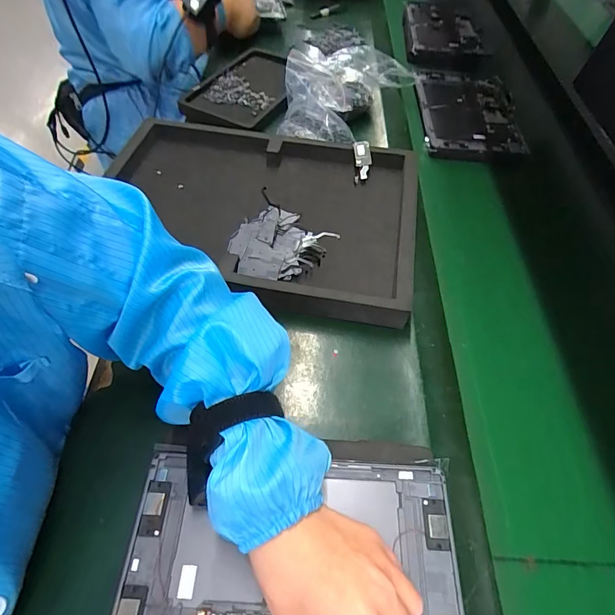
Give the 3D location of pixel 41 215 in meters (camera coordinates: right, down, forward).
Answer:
(-0.159, -0.055, 0.237)

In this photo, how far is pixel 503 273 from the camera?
0.541 meters

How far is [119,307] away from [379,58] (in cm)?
73.1

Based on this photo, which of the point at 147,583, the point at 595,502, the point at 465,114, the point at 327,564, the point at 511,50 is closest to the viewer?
the point at 327,564

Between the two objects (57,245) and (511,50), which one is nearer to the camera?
(57,245)

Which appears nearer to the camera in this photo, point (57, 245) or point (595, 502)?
point (57, 245)

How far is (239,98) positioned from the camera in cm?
69.6

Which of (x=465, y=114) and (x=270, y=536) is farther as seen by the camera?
(x=465, y=114)

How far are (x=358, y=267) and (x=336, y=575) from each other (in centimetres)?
33.1

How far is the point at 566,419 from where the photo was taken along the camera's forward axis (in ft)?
1.418

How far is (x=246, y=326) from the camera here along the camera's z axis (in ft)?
0.984

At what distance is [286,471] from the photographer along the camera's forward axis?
0.246 metres

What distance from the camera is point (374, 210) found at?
544mm

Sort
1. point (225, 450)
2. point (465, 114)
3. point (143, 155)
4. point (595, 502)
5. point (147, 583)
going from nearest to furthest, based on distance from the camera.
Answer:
point (225, 450)
point (147, 583)
point (595, 502)
point (143, 155)
point (465, 114)

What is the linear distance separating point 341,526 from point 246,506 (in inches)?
2.69

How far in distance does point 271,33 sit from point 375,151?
48.9 centimetres

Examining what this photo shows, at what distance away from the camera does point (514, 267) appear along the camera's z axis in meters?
0.547

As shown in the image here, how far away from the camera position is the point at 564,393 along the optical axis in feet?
1.469

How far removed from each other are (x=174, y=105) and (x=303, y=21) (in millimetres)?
350

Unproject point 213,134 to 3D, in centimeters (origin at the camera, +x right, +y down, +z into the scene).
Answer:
(-14.4, -26.6, 60.7)

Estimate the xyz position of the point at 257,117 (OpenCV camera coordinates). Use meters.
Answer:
(-0.084, -0.324, 0.673)

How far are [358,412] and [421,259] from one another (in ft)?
0.748

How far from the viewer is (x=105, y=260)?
0.909 ft
